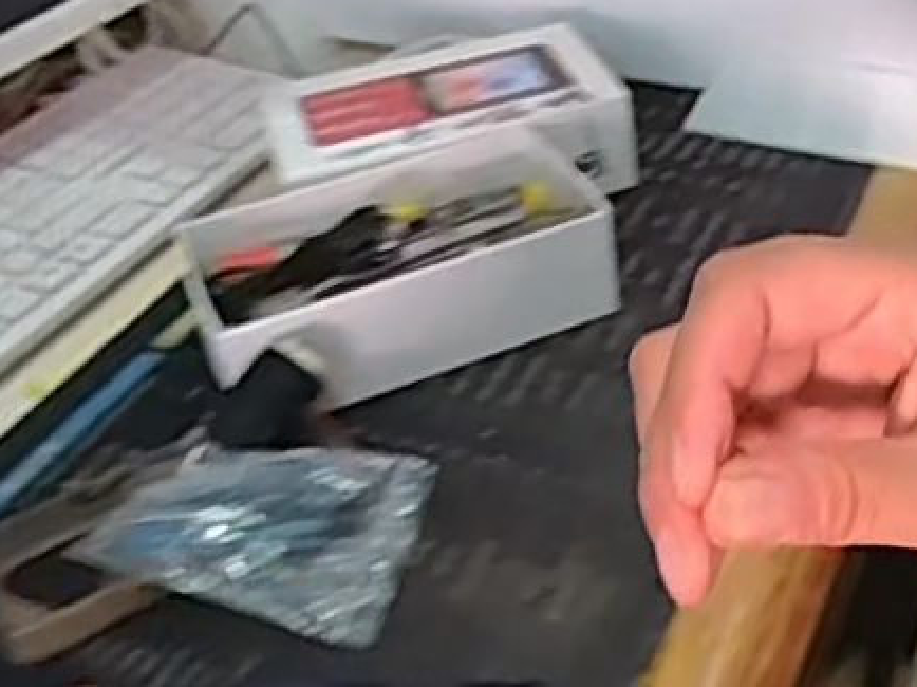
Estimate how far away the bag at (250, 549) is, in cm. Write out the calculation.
Edges: (79, 539), (378, 636)
True size ~ 11.1 cm
Size in the image = sqrt((378 - 79)**2 + (636 - 539)**2) = 314 px
Focal length ~ 1290 px
Distance from the camera = focal length * true size / size in the image = 1290 * 11.1 / 314 = 45.6 cm
